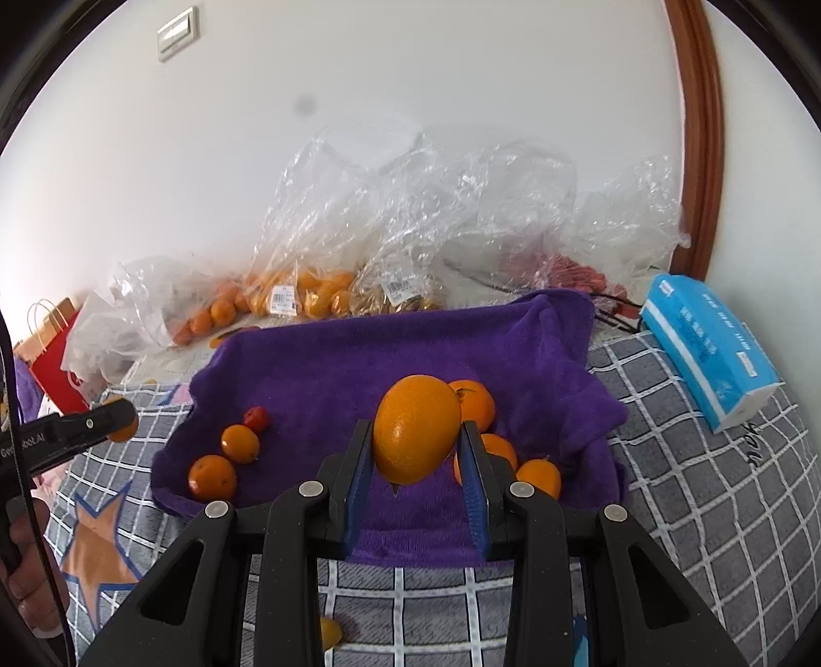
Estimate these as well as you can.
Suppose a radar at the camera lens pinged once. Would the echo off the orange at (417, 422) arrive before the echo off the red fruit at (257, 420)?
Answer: Yes.
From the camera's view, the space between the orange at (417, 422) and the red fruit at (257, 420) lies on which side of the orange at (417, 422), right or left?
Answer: Left.
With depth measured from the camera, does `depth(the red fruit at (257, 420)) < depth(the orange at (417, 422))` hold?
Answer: No.
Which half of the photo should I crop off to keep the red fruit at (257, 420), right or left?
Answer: Right.
